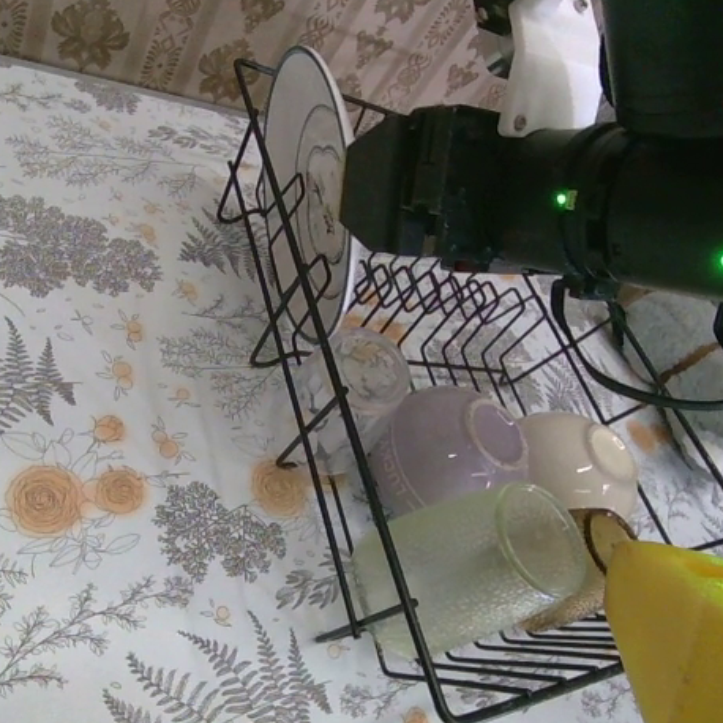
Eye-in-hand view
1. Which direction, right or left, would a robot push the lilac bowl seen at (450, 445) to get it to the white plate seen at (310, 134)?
left
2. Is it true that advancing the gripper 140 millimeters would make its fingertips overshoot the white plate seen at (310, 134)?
no
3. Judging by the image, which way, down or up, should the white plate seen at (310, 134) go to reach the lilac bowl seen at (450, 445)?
down
